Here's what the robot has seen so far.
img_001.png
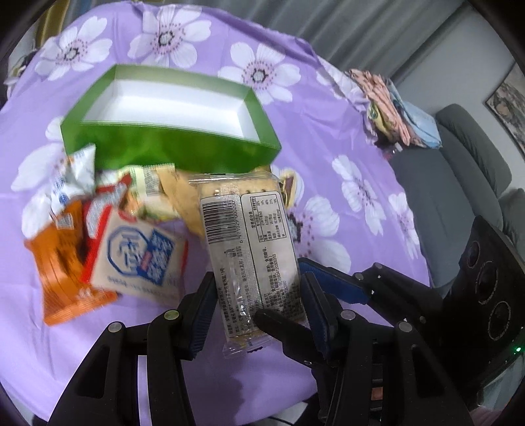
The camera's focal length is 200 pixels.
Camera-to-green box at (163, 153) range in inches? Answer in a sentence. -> It's about 7.8 in away.
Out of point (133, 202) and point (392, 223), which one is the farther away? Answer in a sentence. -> Point (392, 223) is deeper.
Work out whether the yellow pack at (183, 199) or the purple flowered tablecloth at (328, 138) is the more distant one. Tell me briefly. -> The purple flowered tablecloth, I'd say.
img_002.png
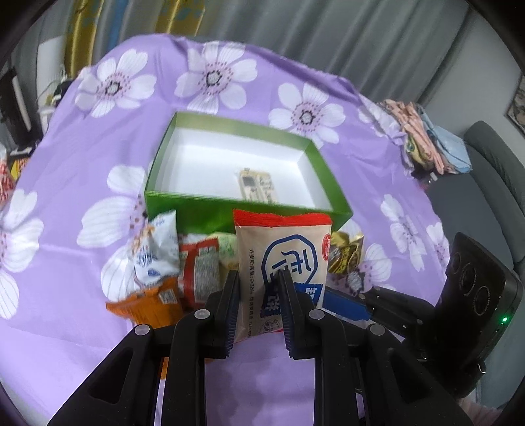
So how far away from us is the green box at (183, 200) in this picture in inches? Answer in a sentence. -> It's about 7.6 in away.
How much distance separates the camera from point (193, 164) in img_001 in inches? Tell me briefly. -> Somewhere near 9.0 in.
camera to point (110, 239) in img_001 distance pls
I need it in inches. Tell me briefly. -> Roughly 4.9 in.
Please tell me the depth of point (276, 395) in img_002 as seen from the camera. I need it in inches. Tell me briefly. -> Roughly 6.1 in from the viewpoint.
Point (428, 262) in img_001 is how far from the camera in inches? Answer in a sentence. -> The depth is 22.7 in.
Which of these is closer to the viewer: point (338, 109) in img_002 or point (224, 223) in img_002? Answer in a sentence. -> It looks like point (224, 223) in img_002 is nearer.
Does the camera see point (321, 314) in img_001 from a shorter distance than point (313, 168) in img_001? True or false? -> True
